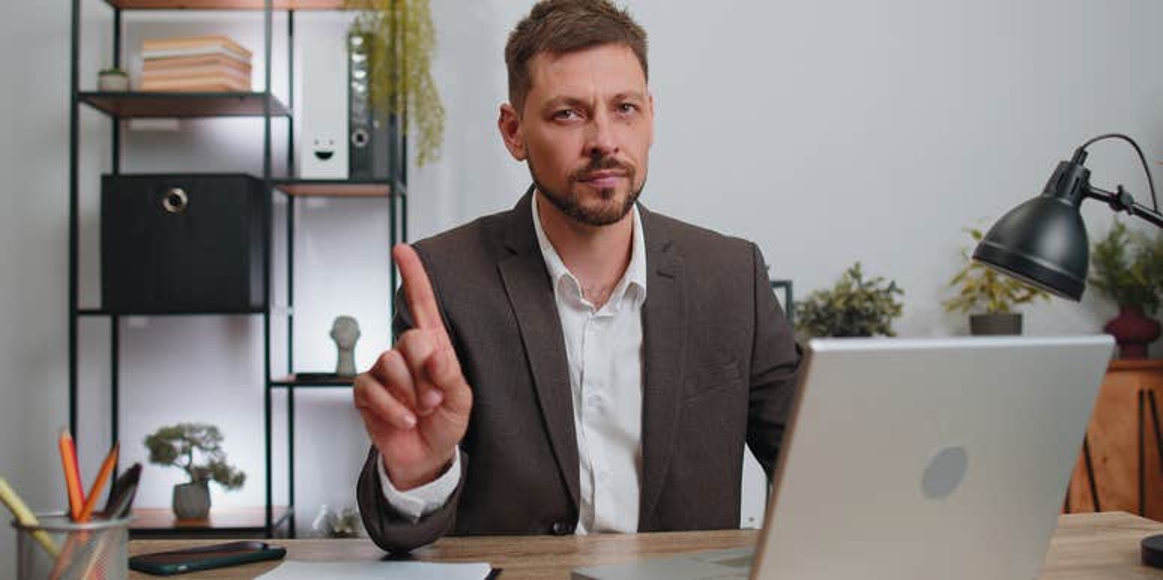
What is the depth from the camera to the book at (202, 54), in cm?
275.8
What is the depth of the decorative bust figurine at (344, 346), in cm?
279.5
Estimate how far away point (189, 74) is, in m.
2.748
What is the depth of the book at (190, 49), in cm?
275.8
